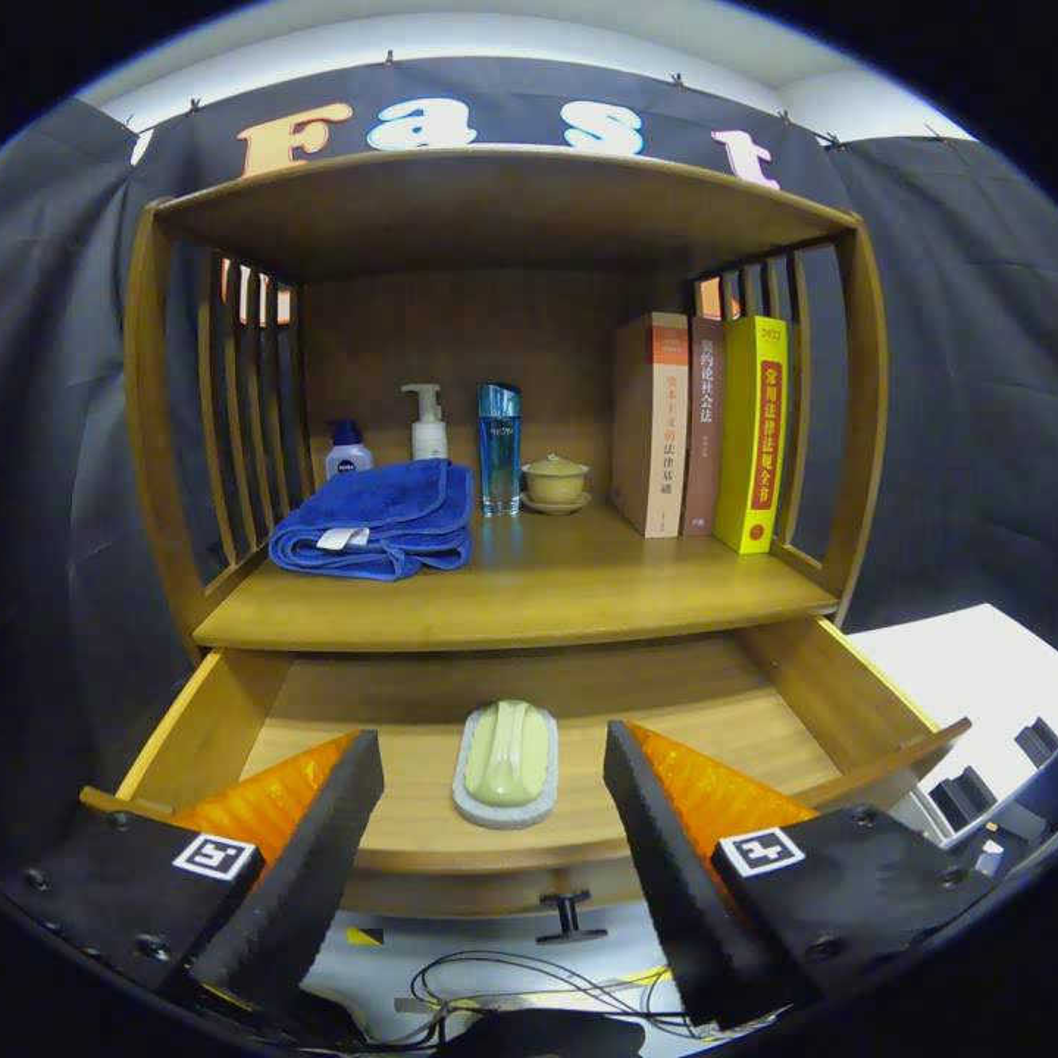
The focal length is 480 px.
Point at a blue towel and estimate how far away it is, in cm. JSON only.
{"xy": [407, 501], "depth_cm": 45.0}
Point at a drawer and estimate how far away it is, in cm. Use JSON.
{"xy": [766, 692], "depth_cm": 41.2}
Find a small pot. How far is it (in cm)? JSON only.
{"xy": [557, 475], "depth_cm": 57.4}
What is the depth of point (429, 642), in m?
0.333
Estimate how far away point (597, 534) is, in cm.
53.4
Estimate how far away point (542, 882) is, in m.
0.182
